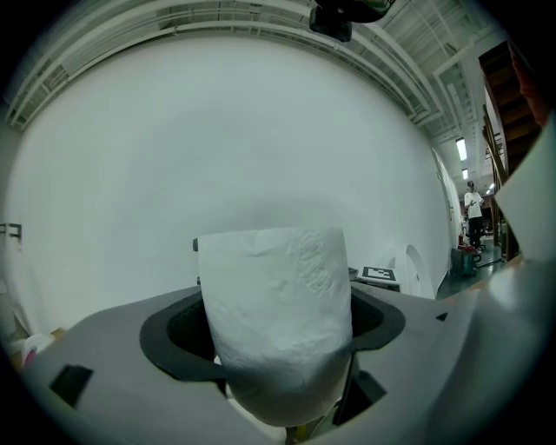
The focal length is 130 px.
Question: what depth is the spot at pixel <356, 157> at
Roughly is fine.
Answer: About 20 inches.

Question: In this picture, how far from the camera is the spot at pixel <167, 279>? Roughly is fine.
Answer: About 11 inches.

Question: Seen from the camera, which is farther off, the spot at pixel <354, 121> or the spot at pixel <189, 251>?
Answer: The spot at pixel <354, 121>.

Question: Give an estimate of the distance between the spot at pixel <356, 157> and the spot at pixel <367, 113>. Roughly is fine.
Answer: About 21 inches.

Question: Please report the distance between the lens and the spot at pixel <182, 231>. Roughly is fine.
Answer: About 12 inches.

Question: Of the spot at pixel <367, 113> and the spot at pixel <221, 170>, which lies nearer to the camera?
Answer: The spot at pixel <221, 170>.

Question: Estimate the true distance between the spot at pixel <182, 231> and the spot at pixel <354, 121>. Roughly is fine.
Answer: About 37 inches.

